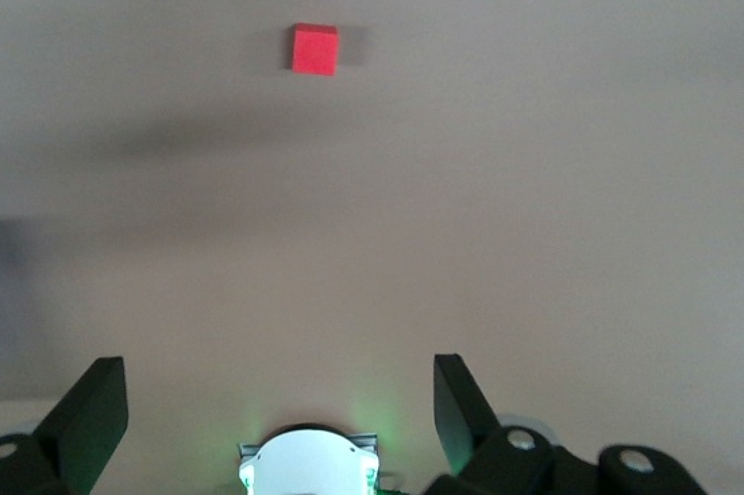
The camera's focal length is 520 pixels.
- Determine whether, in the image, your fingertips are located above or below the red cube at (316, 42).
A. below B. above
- A
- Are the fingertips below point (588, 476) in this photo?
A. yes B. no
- B
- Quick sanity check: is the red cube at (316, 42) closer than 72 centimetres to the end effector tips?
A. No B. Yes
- B
